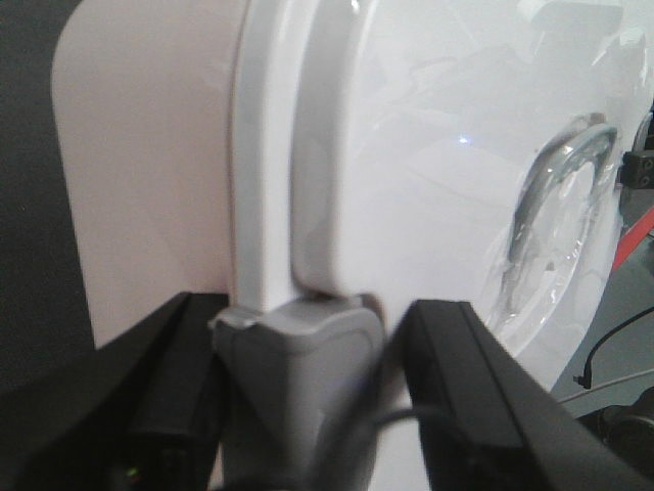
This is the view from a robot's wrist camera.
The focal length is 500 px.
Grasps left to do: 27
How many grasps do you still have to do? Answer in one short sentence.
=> I have 27 grasps left to do.
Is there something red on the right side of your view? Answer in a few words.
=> Yes, there is.
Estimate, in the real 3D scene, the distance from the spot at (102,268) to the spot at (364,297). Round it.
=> 7 centimeters
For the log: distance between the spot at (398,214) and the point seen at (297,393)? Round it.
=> 4 centimeters
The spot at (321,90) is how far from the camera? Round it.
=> 8 centimeters
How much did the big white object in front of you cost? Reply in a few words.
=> Can't tell from the photo.
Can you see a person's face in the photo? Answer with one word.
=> No
